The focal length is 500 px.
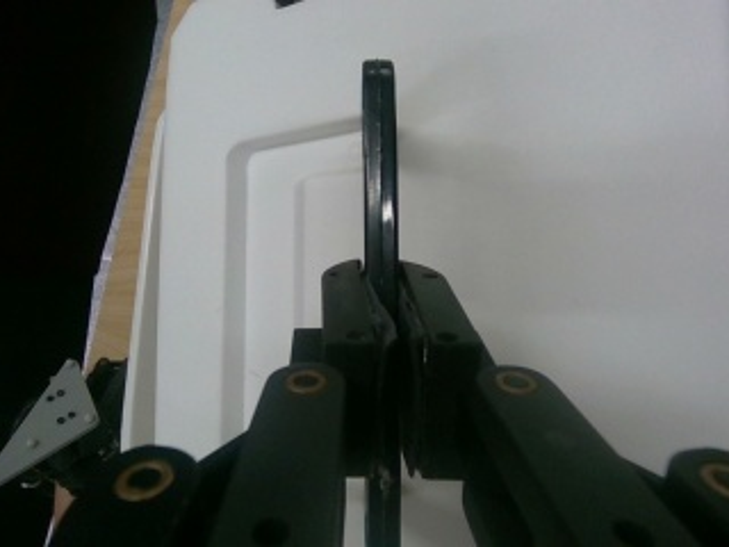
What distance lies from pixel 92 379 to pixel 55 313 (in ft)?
2.902

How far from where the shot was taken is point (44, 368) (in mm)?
1111

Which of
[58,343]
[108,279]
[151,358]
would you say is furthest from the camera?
[58,343]

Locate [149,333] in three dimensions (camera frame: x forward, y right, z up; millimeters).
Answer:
(299, -133, -37)

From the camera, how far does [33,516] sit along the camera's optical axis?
3.730 feet

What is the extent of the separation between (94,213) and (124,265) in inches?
30.58

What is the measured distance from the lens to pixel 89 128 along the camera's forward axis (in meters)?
1.110

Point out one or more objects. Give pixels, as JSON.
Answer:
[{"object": "lid", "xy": [586, 206]}, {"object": "handle", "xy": [379, 160]}]

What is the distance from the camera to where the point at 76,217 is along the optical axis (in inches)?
44.19

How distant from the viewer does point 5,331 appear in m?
1.022

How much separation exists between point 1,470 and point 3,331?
915mm

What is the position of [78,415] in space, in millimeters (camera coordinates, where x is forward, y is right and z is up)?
(323, -193, -96)

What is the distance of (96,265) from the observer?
118.8 cm

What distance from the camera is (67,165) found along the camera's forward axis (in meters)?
1.077

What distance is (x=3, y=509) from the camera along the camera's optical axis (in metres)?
1.073

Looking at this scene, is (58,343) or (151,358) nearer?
(151,358)
